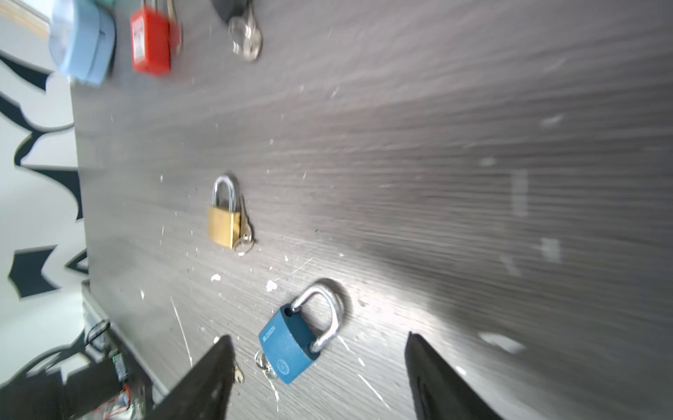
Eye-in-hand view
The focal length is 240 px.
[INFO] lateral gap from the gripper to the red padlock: Left: 15.4 centimetres
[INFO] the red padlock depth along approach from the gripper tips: 20.7 centimetres
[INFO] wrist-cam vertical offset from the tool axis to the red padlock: Up: 13.4 centimetres
